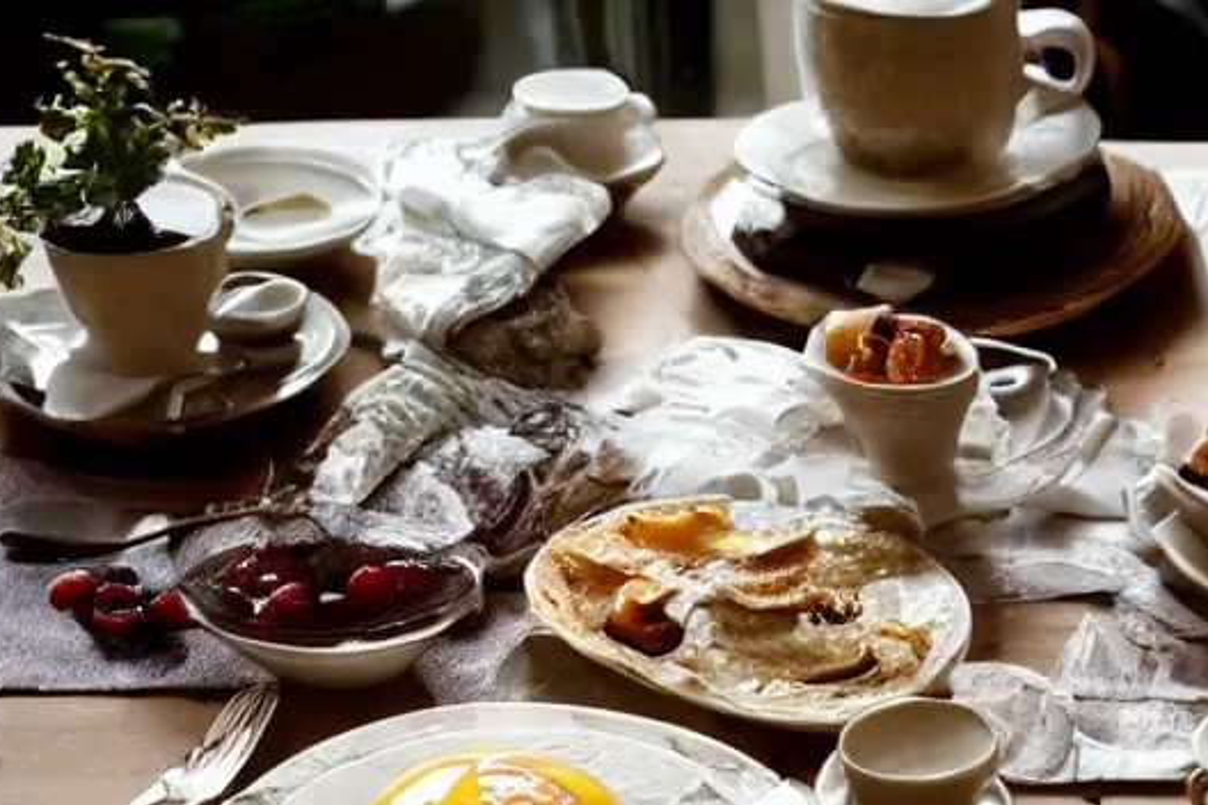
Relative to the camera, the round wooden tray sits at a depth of 2.15 meters.
